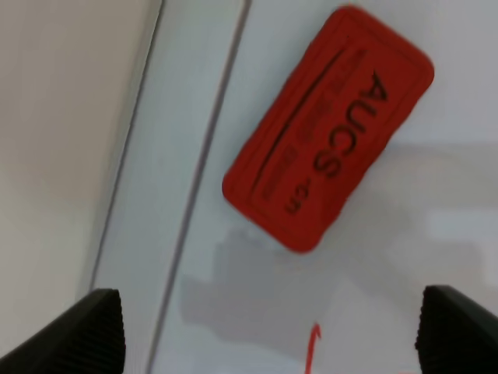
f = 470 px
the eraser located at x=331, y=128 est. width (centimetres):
5
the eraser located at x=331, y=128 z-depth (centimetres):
22
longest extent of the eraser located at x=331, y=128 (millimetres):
106
